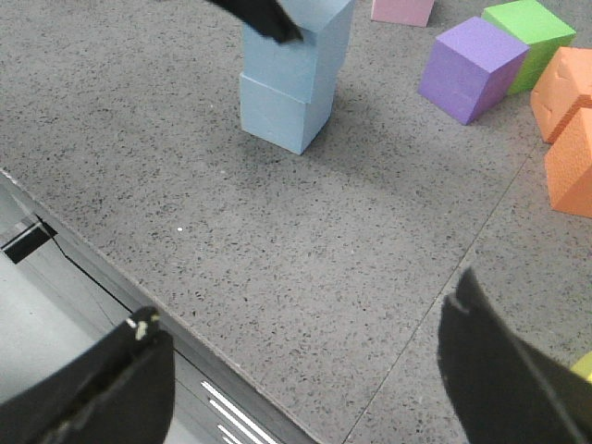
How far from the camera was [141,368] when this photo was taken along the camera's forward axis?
0.097 metres

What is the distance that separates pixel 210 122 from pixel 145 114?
5.8 centimetres

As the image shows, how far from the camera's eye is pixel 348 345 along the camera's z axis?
11.69 inches

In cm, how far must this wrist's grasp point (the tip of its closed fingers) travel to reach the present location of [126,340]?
4.4

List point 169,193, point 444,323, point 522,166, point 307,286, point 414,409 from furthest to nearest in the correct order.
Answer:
point 522,166 > point 169,193 > point 307,286 > point 414,409 > point 444,323

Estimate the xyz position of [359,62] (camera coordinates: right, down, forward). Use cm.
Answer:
(6.8, -15.4, 47.2)

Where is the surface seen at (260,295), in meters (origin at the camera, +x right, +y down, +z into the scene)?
(-0.023, 0.058, 0.314)

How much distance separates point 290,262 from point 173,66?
245mm

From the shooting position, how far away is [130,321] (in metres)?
0.103

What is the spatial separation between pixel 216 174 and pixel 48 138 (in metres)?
0.146

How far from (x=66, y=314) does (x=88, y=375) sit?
1229 millimetres

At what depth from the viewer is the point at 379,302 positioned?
31.6 cm

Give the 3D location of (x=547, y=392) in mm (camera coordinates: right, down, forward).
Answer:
(40, 29, 72)

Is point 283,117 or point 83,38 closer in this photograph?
point 283,117

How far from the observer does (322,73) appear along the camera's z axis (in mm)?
337

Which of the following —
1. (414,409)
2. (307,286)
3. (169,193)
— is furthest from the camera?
(169,193)

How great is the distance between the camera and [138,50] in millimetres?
461

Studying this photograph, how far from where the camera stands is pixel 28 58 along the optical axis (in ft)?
1.456

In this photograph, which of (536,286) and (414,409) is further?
(536,286)

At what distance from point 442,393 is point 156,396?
0.227 m

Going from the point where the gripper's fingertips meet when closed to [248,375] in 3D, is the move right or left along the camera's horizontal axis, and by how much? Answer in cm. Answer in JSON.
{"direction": "left", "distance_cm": 3.1}

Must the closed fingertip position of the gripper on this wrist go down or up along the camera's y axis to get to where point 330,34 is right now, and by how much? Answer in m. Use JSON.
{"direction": "up", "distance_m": 0.154}

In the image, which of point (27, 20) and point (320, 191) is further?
point (27, 20)

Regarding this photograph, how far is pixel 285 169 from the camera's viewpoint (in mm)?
381

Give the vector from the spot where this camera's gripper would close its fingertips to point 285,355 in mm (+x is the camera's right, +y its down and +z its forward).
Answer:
(-8, 60, 174)

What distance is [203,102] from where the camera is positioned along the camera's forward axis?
42.3 centimetres

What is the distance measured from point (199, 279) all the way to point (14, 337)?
3.454ft
